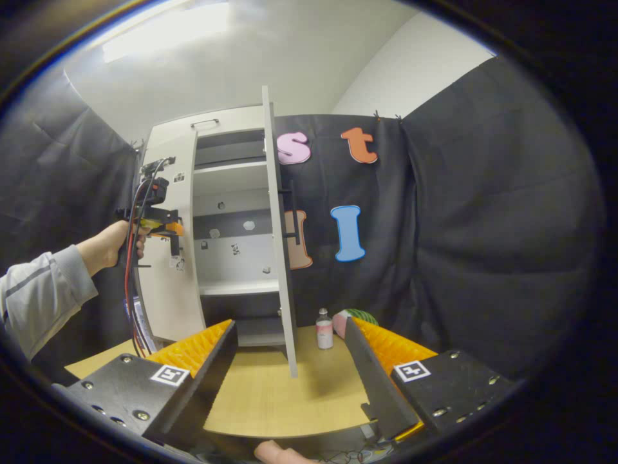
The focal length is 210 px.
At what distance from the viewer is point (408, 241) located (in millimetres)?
1139

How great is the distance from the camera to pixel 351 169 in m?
1.132

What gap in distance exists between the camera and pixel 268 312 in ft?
3.208

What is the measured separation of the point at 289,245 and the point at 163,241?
0.643 metres

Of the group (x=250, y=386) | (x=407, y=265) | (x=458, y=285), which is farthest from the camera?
(x=407, y=265)

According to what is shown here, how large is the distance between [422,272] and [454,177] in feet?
2.120

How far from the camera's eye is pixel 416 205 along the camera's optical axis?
3.751 feet

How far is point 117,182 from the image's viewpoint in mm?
822

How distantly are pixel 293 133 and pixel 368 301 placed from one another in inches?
47.67

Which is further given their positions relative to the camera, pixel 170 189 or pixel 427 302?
pixel 427 302

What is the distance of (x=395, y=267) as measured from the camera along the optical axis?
3.719 ft

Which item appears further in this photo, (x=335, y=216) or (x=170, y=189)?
(x=335, y=216)

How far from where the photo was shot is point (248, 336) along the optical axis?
2.383ft

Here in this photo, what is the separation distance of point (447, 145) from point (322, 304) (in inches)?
49.03

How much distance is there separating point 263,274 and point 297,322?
1.337ft

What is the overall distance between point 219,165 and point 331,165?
2.006 feet

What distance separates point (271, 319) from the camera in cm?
92.0

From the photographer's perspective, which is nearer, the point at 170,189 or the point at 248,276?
the point at 170,189

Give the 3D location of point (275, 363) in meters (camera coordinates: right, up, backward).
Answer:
(-0.112, -0.551, -0.615)

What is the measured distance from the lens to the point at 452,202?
35.21 inches

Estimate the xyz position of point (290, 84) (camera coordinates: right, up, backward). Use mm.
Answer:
(-155, 1871, -1738)

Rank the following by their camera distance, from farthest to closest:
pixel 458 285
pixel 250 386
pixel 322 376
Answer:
pixel 458 285 > pixel 322 376 > pixel 250 386

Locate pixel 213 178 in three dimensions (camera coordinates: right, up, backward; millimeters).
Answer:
(-382, 248, -748)
